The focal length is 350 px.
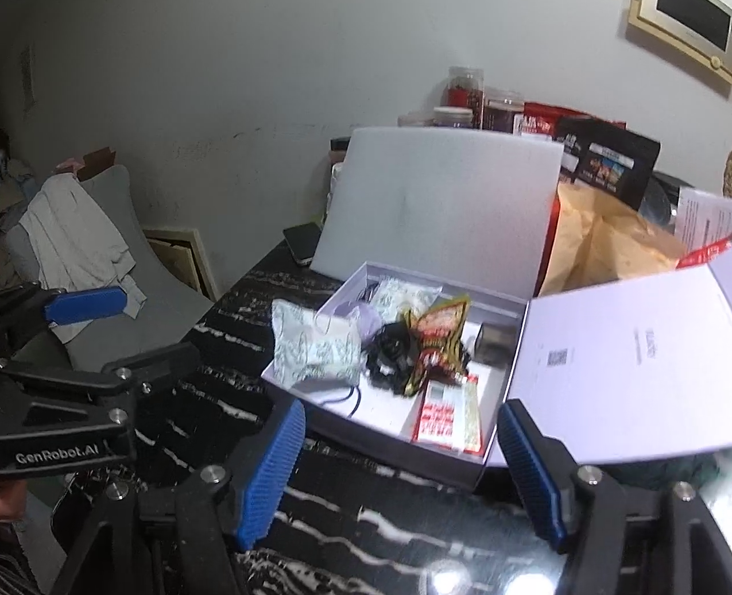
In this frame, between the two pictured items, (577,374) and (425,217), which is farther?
(425,217)

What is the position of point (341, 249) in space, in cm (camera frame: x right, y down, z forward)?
(-3.8, -7.4, 54.0)

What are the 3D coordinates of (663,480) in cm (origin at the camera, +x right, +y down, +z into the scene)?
(22.9, 14.4, 17.3)

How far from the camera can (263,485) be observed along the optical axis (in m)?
0.078

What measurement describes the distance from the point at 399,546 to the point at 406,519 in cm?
2.7

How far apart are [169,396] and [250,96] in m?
0.640

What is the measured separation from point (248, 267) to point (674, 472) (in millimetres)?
1021

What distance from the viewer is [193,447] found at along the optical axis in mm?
324

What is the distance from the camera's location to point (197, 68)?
26.18 inches

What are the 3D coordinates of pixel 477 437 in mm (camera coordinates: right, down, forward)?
(92, 117, 267)

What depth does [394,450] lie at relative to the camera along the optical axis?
0.929 ft

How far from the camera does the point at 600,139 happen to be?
0.338 metres

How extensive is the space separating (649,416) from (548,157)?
0.929 feet

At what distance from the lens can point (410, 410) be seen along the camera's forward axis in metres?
0.349

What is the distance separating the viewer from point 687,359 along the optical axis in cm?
18.4

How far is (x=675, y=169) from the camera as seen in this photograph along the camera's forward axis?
1.348ft

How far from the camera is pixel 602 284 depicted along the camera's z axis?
13.33 inches

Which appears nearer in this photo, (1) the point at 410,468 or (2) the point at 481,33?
(1) the point at 410,468

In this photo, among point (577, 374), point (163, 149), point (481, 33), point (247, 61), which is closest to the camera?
point (577, 374)

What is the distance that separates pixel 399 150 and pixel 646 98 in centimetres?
44.0

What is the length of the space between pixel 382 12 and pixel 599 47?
380 millimetres

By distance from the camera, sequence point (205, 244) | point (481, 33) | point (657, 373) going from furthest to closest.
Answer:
point (205, 244) > point (481, 33) > point (657, 373)

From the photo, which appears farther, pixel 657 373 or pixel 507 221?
pixel 507 221
